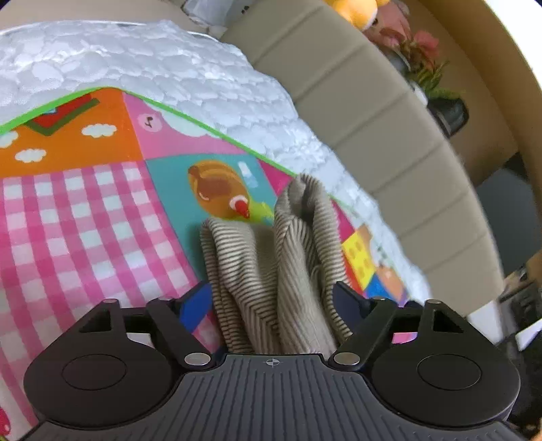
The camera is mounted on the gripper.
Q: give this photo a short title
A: gripper over crumpled grey cloth
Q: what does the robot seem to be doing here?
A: handling a piece of fabric
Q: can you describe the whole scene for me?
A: a black gripper at the bottom of the view is right up against a crumpled grey piece of fabric with dotted, stitch-like lines. it's on a brightly patterned surface with pink checks and patches of orange, teal and blue, bordered by a pale speckled area. some blurry colourful things show up in the top right.
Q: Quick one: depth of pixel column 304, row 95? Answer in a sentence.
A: The z-distance from the camera to pixel column 304, row 95 is 69.4 cm.
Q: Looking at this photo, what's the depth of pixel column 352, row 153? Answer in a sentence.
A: From the lens, pixel column 352, row 153 is about 72.4 cm away.
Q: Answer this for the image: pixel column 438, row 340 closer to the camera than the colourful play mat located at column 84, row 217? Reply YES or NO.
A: YES
